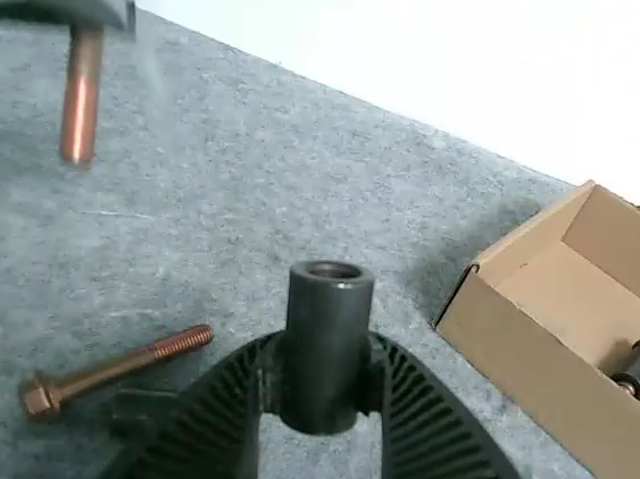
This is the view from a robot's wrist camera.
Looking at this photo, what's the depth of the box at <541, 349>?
22.2 centimetres

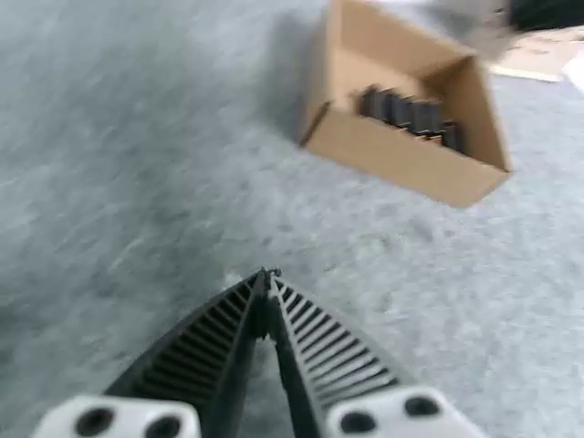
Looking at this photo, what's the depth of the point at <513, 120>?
45.5 centimetres

